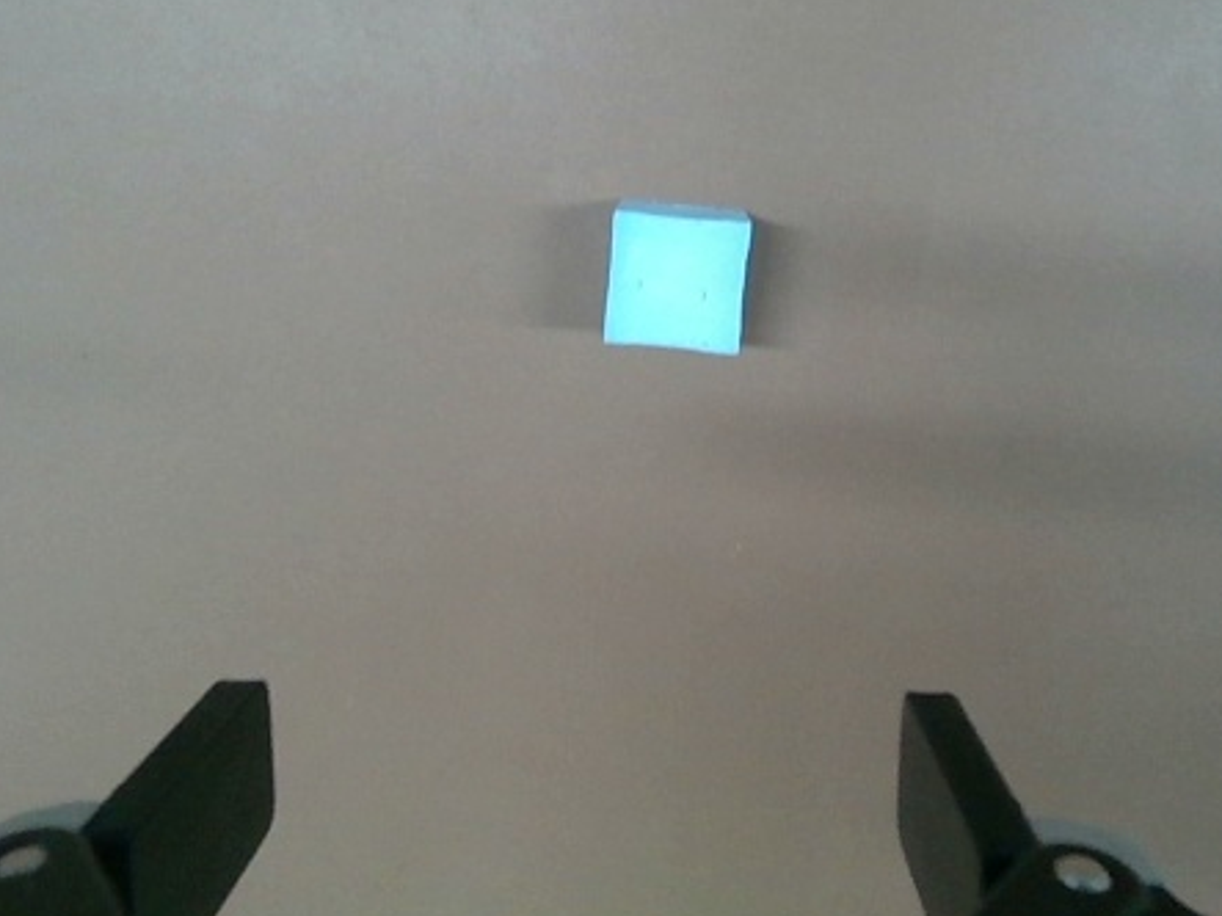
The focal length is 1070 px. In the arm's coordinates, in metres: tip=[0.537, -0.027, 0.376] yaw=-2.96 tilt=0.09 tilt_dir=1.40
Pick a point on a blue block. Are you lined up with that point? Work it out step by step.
Blue block: at (679, 260)
Spot straight below the gripper: (658, 340)
Gap right in the image ≈ 0.012 m
Gap up in the image ≈ 0.046 m
Image right, in the arm's axes = (cos(yaw), sin(yaw)) = (cos(-2.96), sin(-2.96)) = (-0.984, -0.181)
Image up, in the arm's axes = (-sin(yaw), cos(yaw)) = (0.181, -0.984)
Move = gap right * image right + gap up * image up = 0.012 * (-0.984, -0.181) + 0.046 * (0.181, -0.984) = (-0.003, -0.047) m
Goal = tip + move = (0.537, -0.027) + (-0.003, -0.047) = (0.534, -0.074) m
Distance to move = sqrt((-0.003)^2 + (-0.047)^2) = 0.047 m
Lined up (within 0.02 m)? 0.047 >= 0.02, so no
